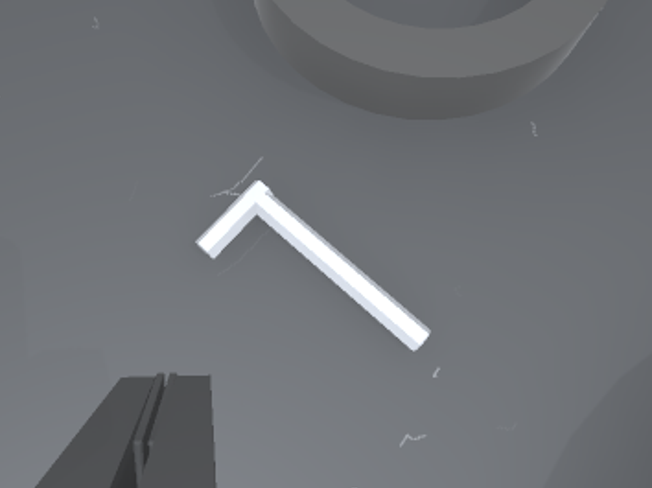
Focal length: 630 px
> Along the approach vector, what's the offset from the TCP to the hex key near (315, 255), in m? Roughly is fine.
Still 0.06 m.
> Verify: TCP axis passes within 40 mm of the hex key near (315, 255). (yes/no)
yes
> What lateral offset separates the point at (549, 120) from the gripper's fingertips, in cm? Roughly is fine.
Roughly 9 cm right.
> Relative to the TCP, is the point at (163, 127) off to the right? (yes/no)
no
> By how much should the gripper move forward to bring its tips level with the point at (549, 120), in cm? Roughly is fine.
Around 9 cm forward.
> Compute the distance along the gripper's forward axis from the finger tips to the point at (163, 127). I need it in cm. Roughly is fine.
Something like 9 cm.
